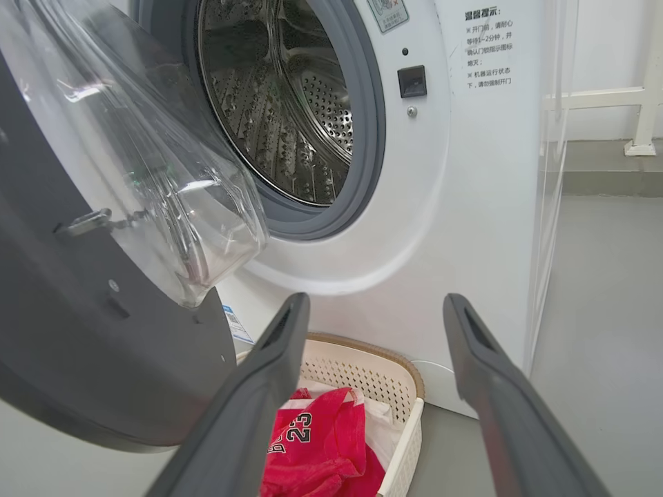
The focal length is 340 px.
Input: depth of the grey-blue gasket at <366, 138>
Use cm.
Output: 31.8 cm
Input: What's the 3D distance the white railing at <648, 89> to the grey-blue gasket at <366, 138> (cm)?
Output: 96.5 cm
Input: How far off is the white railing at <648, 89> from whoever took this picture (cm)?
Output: 78.0 cm
